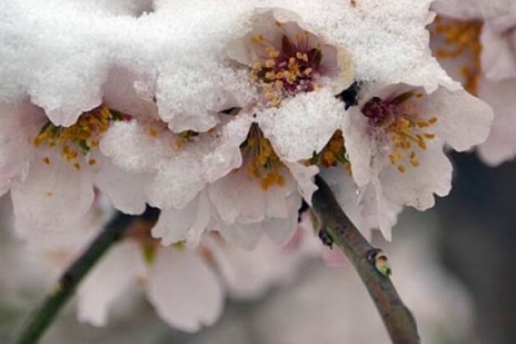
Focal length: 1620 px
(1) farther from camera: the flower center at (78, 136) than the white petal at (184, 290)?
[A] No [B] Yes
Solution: [A]
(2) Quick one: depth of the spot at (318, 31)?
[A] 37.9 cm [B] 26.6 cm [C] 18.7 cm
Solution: [B]
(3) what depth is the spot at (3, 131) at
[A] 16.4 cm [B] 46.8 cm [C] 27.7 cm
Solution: [C]
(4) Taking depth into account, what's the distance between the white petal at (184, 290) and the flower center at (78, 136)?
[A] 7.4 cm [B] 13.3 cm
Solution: [A]
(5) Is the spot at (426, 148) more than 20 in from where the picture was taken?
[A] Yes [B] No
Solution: [B]
